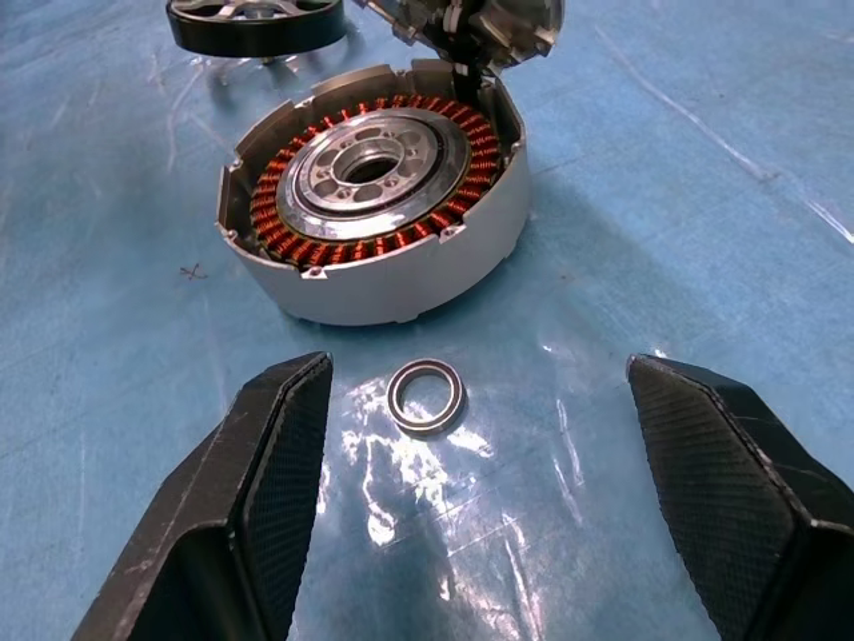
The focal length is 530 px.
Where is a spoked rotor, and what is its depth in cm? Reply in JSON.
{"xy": [252, 23], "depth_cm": 21.9}
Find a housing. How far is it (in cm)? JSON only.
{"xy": [374, 200], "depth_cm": 14.4}
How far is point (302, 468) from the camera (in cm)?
8.3
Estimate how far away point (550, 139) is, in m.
0.185
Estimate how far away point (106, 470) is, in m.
0.143
